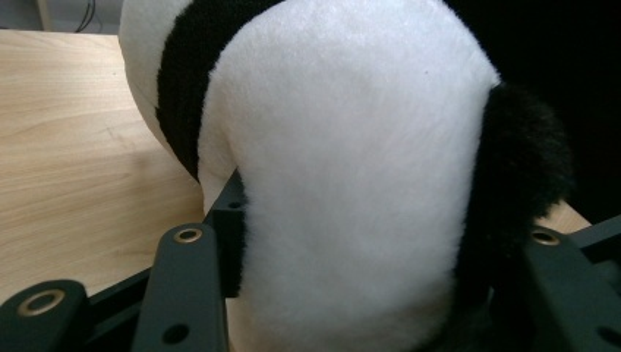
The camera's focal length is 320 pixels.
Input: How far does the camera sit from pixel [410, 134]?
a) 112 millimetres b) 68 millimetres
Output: b)
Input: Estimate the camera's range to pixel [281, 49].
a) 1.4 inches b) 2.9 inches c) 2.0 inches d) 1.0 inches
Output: b)
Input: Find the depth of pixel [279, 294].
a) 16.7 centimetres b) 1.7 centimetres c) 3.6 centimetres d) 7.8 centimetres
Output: d)
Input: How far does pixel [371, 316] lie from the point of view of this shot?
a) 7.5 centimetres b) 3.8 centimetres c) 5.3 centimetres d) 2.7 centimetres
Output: a)
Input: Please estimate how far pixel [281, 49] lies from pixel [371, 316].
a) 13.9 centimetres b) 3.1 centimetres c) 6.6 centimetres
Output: c)
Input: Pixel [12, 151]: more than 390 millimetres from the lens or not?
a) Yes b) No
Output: b)
